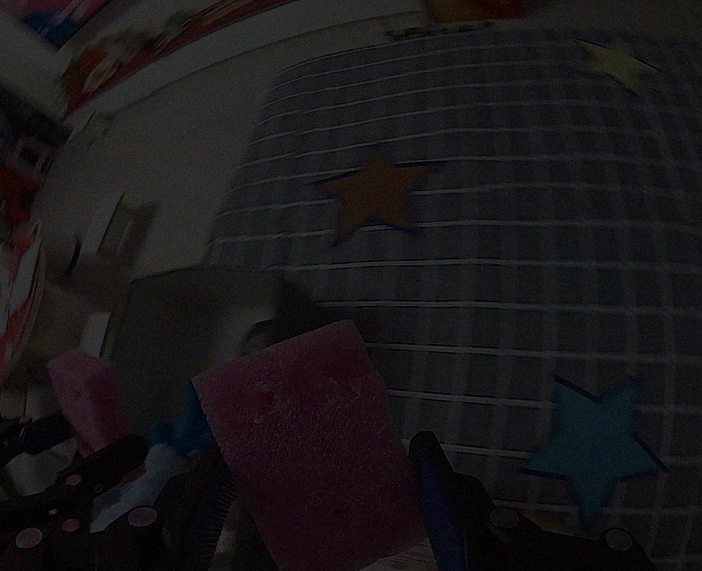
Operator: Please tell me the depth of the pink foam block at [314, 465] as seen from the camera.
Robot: 0.100 metres
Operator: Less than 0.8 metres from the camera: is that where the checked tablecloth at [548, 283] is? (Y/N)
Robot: Y
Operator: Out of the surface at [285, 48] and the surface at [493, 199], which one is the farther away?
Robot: The surface at [285, 48]
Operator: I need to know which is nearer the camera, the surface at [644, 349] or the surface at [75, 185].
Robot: The surface at [644, 349]
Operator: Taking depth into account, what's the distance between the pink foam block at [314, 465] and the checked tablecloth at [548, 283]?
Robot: 0.302 metres
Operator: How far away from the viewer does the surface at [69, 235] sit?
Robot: 1.808 metres
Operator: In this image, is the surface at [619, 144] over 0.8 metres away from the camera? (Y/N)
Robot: N
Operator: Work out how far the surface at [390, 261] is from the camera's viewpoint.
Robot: 0.402 metres
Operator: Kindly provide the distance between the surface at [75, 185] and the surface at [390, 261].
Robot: 2.751 metres
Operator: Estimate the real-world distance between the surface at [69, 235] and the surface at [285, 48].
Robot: 1.496 metres
